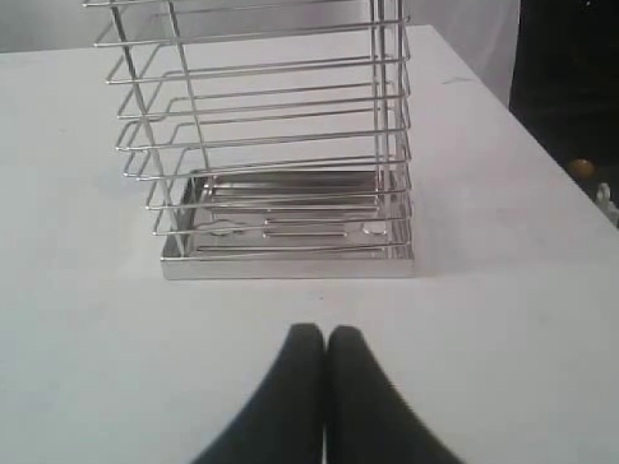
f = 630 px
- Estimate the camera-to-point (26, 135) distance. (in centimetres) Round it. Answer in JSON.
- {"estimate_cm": 57}
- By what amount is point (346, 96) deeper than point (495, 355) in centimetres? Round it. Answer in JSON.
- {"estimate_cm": 26}
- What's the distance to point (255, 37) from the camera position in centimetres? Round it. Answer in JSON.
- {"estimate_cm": 74}
